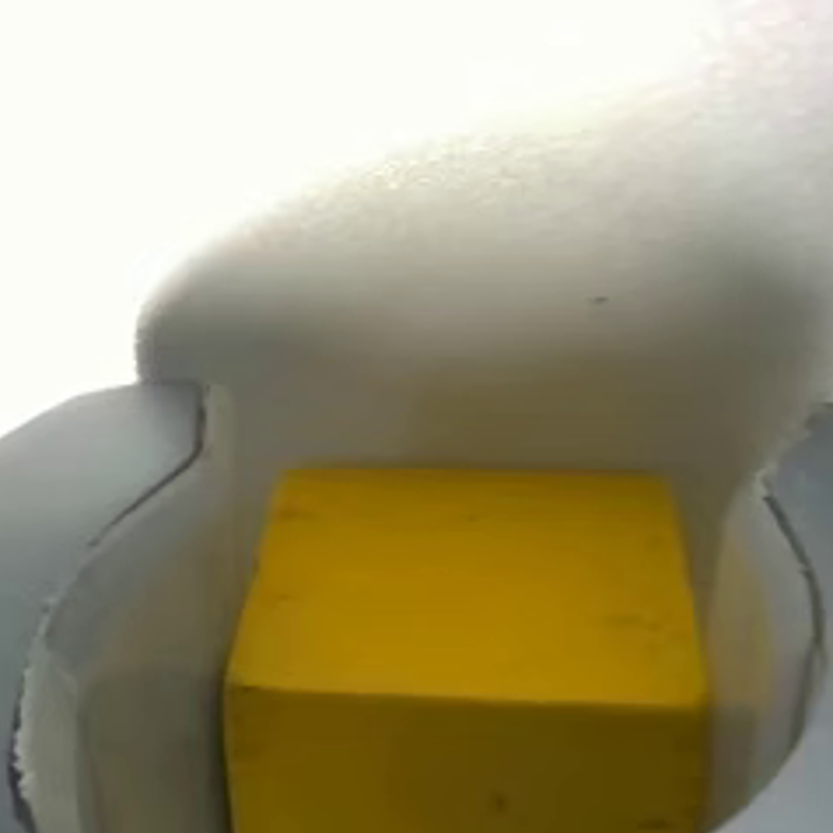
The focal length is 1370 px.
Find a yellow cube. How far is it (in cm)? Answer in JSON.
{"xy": [467, 701], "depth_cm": 10.6}
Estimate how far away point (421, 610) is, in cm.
11.5
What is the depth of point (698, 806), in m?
0.107
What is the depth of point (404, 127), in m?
0.120
